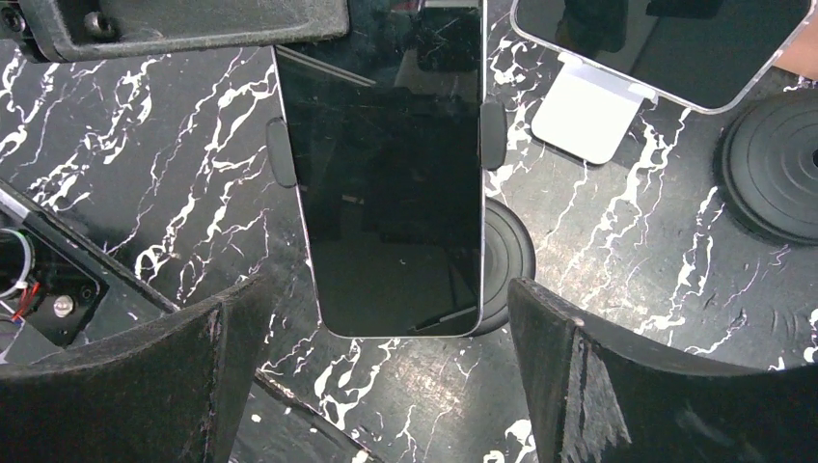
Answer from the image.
(1) If every pixel's y were replaced by height minus y, which side would the white stand at (591, 101) land on, left or right?
Solution: right
(2) If you counted objects on each side of the photo's vertical midline, which side's count, right or left, would include the white stand at (591, 101)?
Solution: right
